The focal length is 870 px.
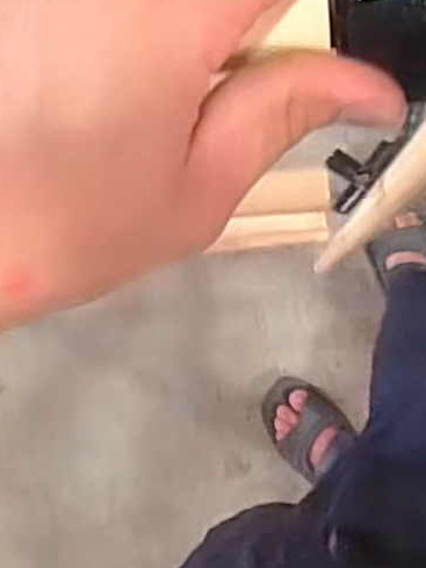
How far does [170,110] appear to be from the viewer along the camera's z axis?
0.582 feet

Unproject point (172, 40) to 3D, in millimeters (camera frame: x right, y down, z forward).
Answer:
(-8, -48, 170)

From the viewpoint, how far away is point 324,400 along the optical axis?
1304 millimetres

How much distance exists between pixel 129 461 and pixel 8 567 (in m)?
0.252

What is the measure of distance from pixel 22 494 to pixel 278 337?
47.2 centimetres

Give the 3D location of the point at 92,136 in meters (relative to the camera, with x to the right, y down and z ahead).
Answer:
(-0.024, -0.029, 0.172)

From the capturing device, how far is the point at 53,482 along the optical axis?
1387mm

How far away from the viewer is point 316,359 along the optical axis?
1357 mm

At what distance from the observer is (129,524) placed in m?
1.372

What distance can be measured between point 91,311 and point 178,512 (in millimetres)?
343

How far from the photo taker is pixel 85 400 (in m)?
1.400

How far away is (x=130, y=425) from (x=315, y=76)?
122.2 cm

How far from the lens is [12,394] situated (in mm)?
1419

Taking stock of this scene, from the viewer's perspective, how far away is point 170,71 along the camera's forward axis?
0.565ft

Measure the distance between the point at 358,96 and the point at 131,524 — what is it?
4.078ft

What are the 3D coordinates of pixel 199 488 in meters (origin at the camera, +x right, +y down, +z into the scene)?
(-0.021, 0.321, 1.374)

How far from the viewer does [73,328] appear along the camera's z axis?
139.8 centimetres
